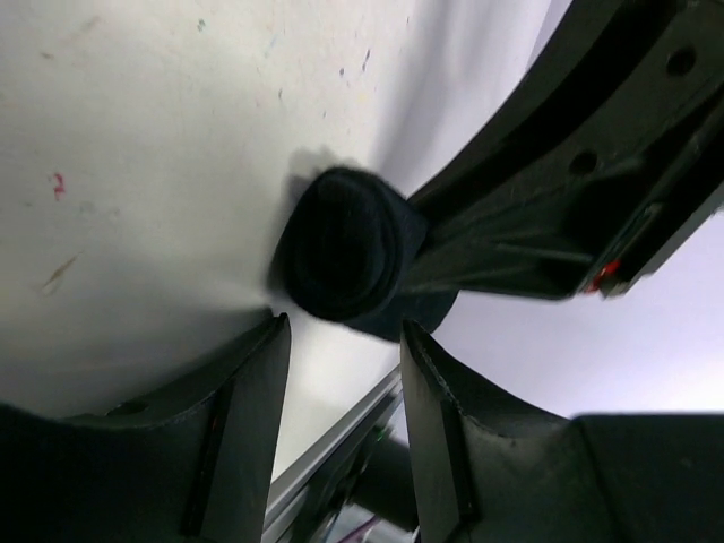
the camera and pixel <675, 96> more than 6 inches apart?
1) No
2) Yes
1
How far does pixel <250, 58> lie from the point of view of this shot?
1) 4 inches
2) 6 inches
1
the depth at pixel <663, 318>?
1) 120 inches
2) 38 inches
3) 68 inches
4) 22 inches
4
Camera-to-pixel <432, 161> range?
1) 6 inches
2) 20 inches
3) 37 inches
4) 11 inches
4
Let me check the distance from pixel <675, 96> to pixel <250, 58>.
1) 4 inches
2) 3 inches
1
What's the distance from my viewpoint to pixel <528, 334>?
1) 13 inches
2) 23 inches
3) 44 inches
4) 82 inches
2
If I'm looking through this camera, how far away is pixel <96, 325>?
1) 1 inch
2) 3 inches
2
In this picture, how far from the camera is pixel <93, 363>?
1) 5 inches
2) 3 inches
2
